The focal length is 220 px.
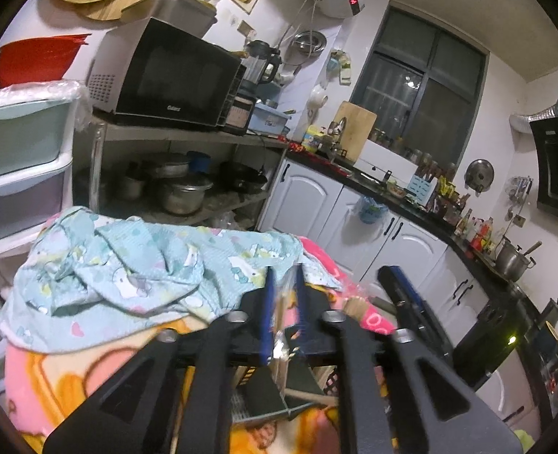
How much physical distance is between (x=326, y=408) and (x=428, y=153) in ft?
6.655

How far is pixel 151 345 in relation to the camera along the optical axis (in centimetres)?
5.9

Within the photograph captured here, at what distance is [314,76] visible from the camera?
1434 mm

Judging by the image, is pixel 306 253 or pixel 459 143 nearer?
pixel 306 253

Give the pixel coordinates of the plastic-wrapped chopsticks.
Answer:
(280, 338)

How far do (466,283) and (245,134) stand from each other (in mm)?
1349

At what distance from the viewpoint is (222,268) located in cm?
42.8

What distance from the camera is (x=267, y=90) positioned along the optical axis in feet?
3.801

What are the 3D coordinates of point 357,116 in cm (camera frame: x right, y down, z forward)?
(66.2, -93.2, 164.3)

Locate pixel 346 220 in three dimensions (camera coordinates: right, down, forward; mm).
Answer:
(435, -39, 1401)

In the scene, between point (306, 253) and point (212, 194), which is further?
point (212, 194)

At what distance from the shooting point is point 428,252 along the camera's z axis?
1231mm

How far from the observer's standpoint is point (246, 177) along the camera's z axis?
1331mm

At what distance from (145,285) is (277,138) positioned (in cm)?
127.0

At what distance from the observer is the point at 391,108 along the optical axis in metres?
1.668

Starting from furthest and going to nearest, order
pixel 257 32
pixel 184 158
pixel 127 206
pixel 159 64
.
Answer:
pixel 257 32 > pixel 184 158 > pixel 127 206 > pixel 159 64

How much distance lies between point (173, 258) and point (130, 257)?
85 mm

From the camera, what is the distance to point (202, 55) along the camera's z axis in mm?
477
